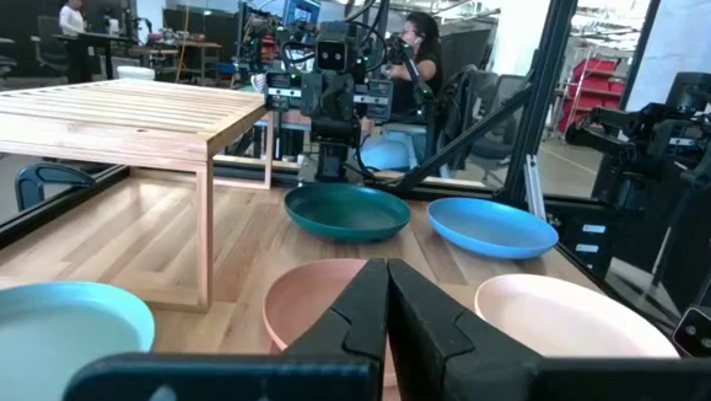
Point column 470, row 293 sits 18.5 inches from the camera.
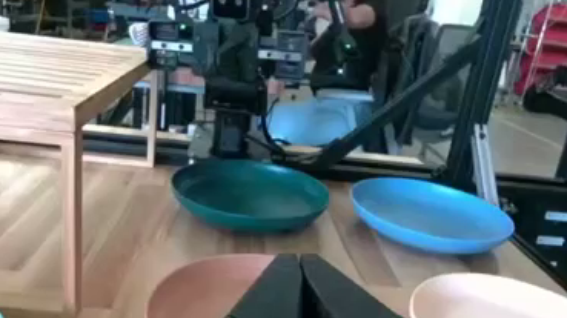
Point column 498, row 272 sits 21.8 inches from the camera.
